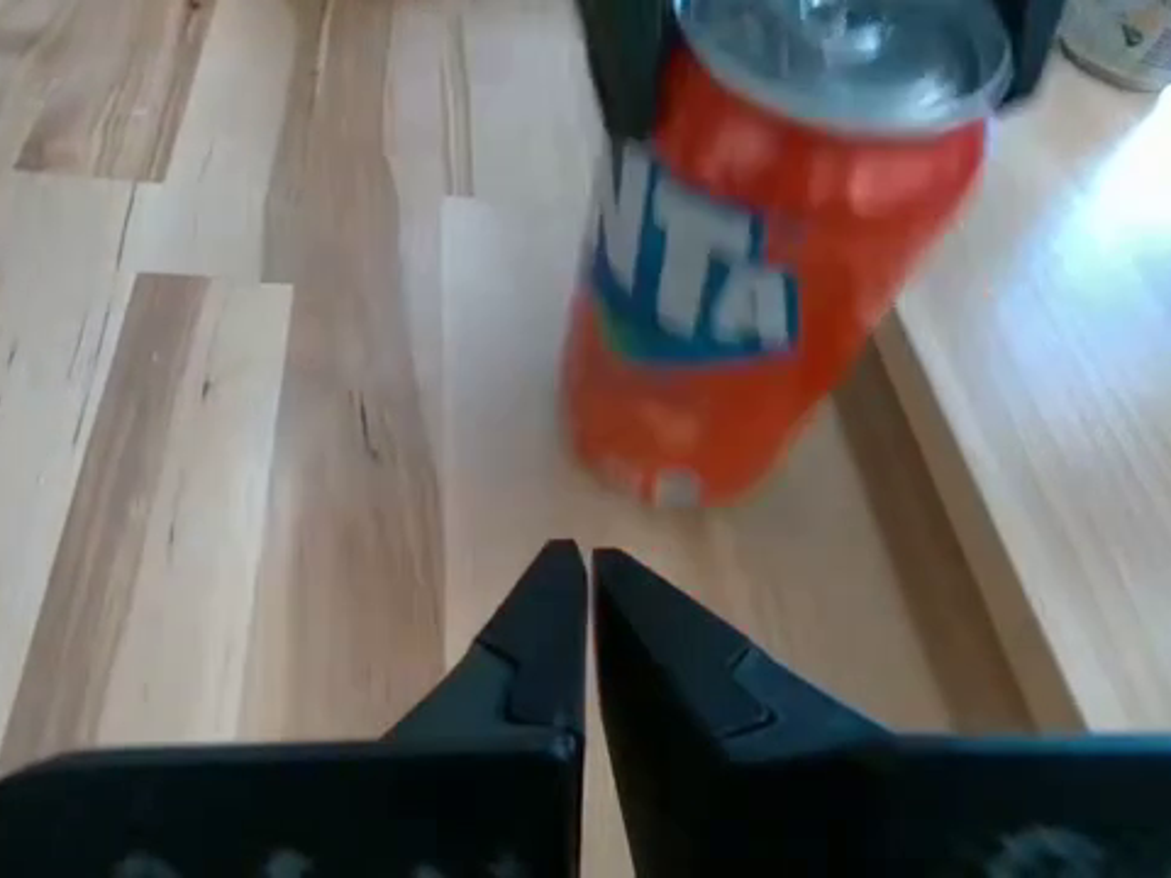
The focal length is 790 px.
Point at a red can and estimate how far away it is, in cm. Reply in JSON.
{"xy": [789, 193], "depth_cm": 12.2}
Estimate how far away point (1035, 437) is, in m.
0.19
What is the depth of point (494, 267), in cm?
25.5
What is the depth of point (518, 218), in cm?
27.1
